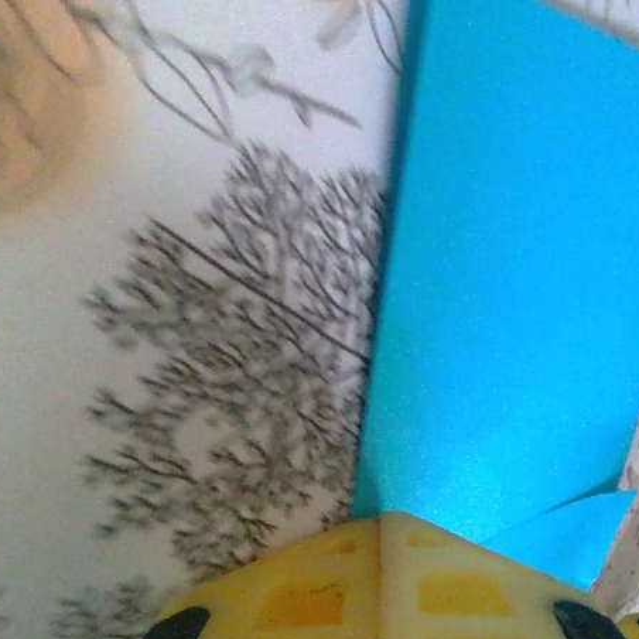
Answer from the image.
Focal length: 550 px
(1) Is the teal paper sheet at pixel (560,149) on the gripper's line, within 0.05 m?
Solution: No.
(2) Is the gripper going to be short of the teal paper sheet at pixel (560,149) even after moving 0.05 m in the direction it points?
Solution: No.
